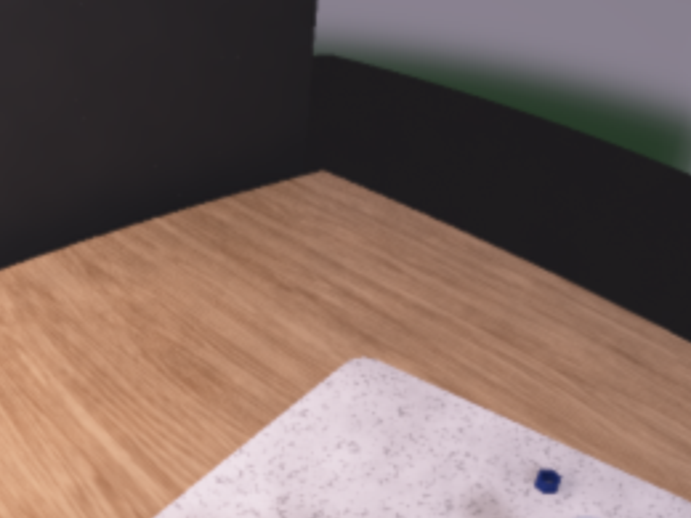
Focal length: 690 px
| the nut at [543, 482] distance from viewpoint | 33.4 centimeters |
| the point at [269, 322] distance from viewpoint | 46.0 centimeters |
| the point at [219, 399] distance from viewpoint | 38.4 centimeters |
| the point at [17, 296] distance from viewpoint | 46.4 centimeters |
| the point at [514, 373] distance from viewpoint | 43.3 centimeters |
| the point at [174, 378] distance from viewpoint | 39.7 centimeters |
